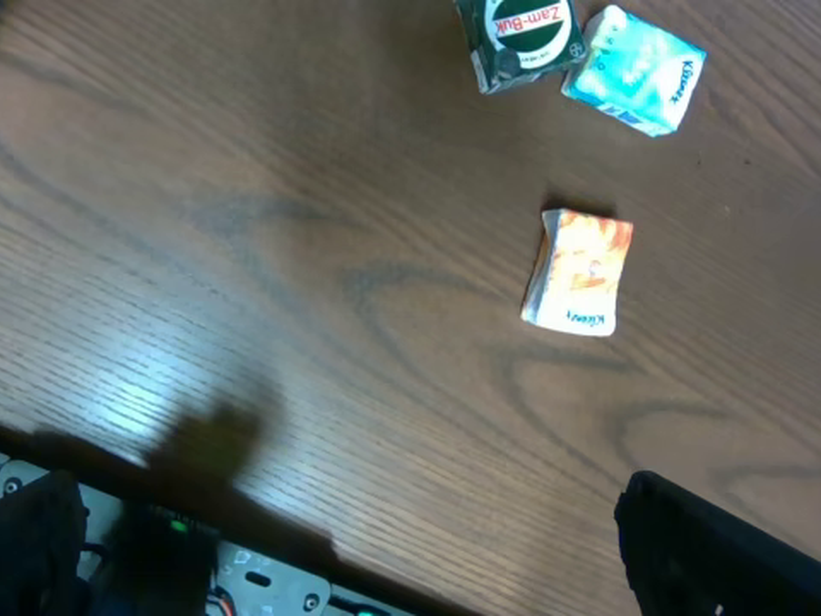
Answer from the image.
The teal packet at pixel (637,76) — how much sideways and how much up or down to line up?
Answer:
17.8 cm right and 5.2 cm up.
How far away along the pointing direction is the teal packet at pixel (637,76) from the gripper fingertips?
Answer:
29.6 cm.
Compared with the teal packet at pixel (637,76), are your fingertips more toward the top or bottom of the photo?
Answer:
Bottom.
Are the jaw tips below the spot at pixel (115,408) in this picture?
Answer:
Yes.
